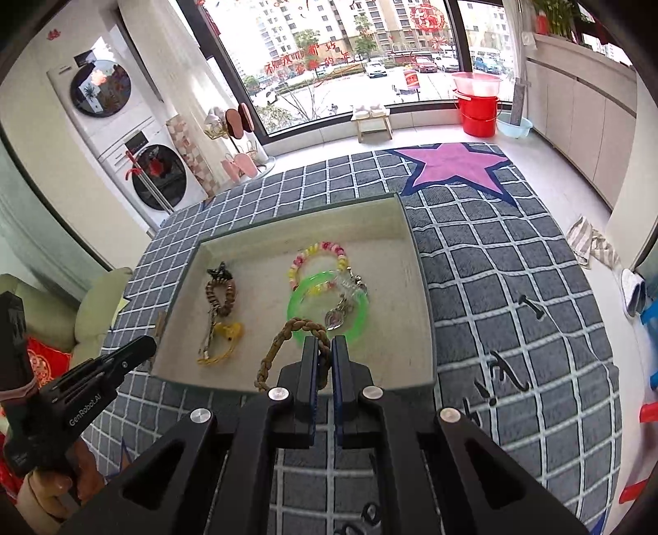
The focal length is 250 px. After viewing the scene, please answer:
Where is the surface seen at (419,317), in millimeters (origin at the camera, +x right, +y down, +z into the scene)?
(86, 32, 212)

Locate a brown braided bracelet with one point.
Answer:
[281, 337]

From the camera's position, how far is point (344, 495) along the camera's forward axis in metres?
0.14

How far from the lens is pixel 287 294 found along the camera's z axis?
0.894ft

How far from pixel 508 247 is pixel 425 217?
10.7 centimetres

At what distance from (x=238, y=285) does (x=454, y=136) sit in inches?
71.73

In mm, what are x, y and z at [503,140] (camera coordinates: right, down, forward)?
(1275, -985, 1228)

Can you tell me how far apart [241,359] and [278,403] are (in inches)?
7.46

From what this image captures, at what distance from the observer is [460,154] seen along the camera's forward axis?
33.7cm

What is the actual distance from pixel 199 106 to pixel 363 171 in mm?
1872

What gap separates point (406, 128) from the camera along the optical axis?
1631 mm

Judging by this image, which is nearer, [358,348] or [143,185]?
[358,348]

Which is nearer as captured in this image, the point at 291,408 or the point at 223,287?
the point at 291,408

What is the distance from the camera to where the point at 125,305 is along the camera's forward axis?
1.313 ft

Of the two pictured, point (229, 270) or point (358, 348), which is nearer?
point (358, 348)

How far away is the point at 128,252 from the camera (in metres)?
0.94

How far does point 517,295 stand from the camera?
0.604 ft

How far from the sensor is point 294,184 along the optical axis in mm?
422

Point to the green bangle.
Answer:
(304, 287)

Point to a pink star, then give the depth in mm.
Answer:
(452, 164), 327 mm
